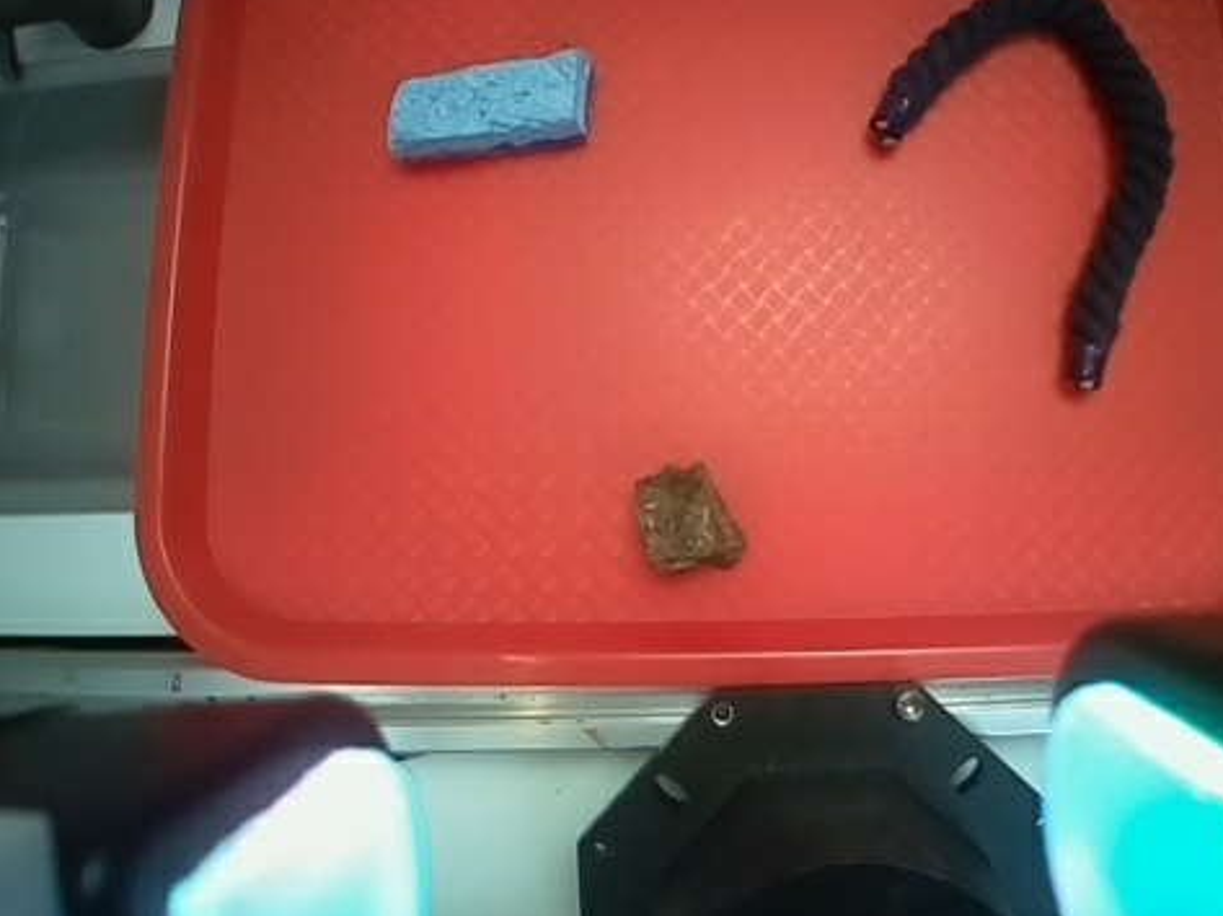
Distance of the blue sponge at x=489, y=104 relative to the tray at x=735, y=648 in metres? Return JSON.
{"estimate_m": 0.205}
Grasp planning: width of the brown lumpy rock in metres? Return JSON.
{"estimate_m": 0.033}
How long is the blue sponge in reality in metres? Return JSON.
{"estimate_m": 0.072}
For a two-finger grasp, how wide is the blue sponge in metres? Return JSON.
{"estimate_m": 0.031}
